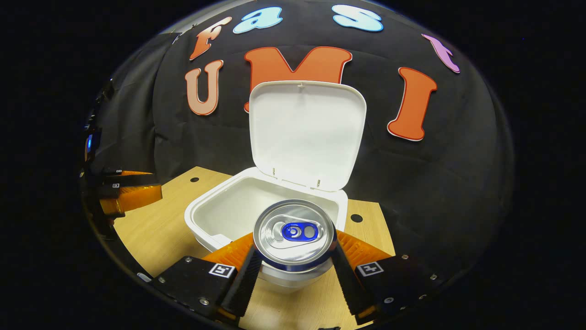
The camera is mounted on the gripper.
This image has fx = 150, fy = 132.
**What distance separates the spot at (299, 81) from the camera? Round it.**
around 16 centimeters

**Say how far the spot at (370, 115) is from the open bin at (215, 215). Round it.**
around 49 centimeters

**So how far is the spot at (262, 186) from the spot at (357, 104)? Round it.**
around 22 centimeters

